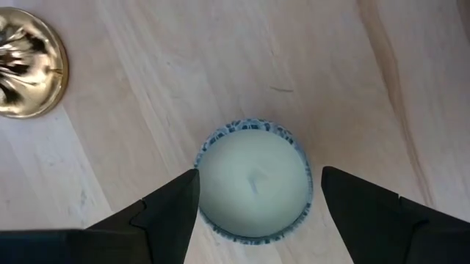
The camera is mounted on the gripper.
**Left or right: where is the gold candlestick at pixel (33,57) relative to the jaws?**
Left.

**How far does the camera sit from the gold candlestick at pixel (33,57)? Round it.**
About 14 cm.

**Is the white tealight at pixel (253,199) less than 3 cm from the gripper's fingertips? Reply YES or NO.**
YES.

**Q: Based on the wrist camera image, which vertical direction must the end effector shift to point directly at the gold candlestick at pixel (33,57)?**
Up.

